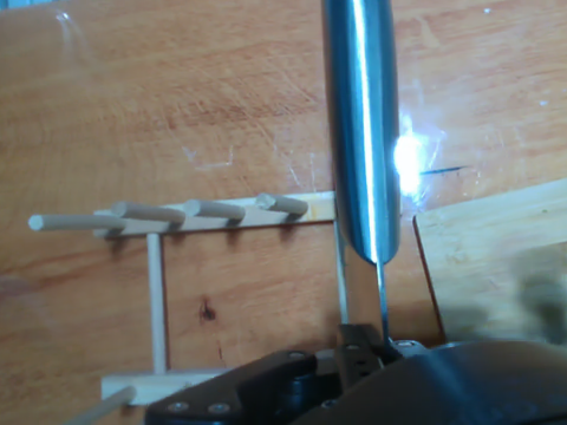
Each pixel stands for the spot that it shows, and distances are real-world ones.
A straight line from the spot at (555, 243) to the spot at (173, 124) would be 26.3 cm long.
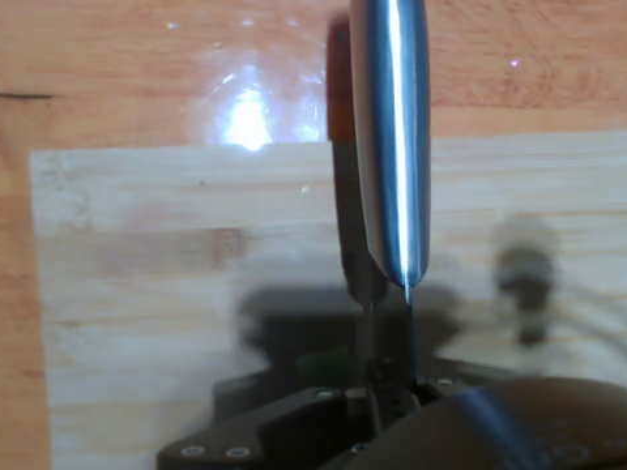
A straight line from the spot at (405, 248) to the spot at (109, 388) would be 15.4 cm long.
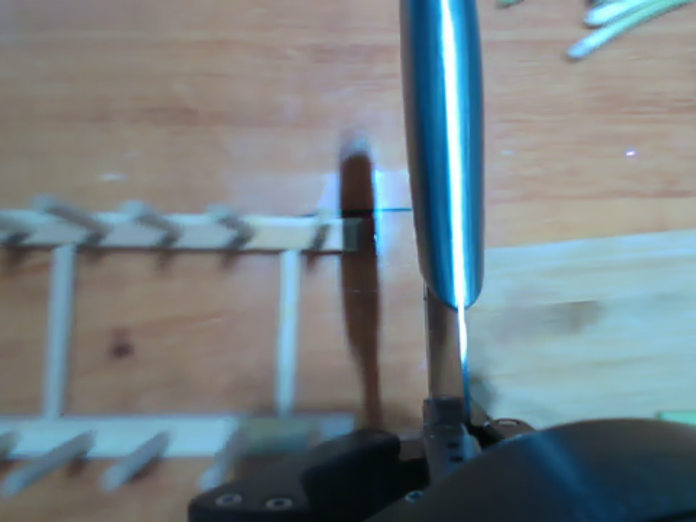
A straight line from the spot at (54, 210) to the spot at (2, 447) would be 14.4 cm long.
